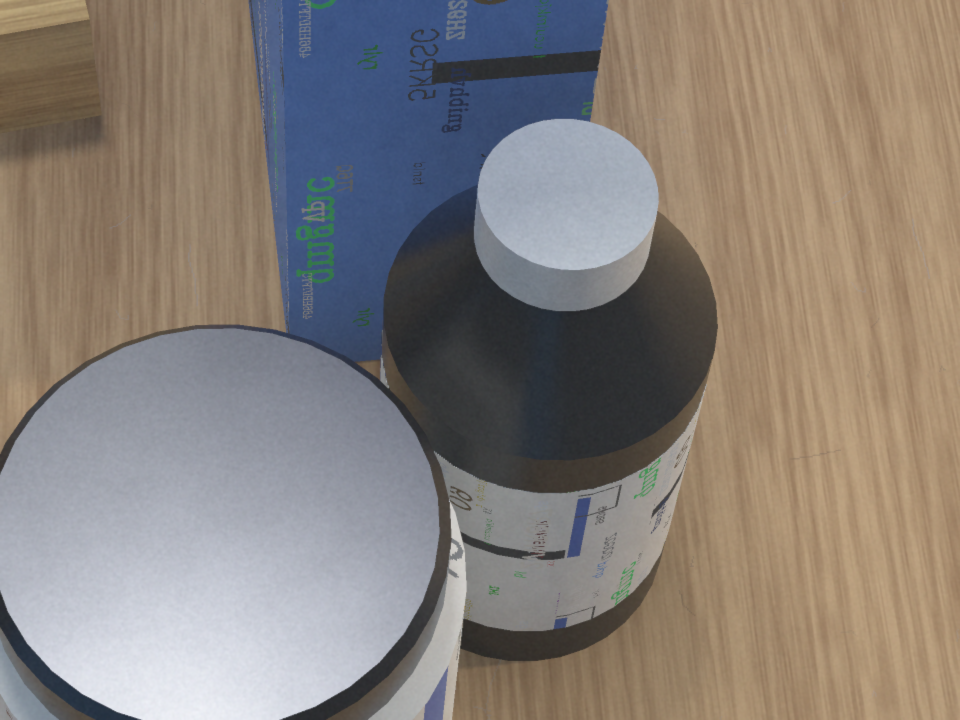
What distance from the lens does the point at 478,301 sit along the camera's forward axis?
1.442 feet

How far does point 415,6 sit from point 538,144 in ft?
0.120

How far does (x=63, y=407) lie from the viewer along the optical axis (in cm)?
41.3

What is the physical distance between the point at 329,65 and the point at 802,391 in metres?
0.148

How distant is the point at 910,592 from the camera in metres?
0.534

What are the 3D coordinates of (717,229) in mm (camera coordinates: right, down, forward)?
(53, -29, 576)

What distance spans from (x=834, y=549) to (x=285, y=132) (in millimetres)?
149

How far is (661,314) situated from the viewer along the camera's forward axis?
445 millimetres

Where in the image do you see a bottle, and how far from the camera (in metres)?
(553,380), 0.440 metres

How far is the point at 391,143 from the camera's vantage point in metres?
0.484

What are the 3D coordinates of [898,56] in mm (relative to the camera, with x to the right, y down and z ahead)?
(97, -71, 603)

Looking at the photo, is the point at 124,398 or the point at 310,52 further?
the point at 310,52

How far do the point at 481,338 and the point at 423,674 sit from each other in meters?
0.061

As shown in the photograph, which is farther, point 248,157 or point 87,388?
point 248,157

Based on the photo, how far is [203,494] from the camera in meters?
0.407

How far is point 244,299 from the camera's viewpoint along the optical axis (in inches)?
22.07

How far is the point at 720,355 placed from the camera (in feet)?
1.836

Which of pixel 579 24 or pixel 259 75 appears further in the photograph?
pixel 259 75
